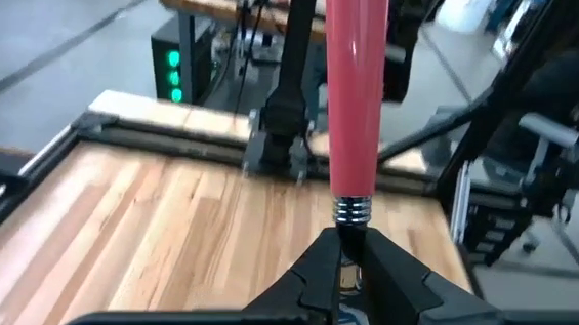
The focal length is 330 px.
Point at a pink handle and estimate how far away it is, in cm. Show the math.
Location: (356, 16)
Endpoints: (328, 98), (381, 98)
Size in the image = 381 - 328 = 53 px
Real size: about 1.4 cm
Distance from the camera = focal length * real size / size in the image = 330 * 1.4 / 53 = 8.7 cm
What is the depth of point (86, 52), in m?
2.429
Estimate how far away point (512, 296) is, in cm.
170.8
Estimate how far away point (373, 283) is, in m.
0.085
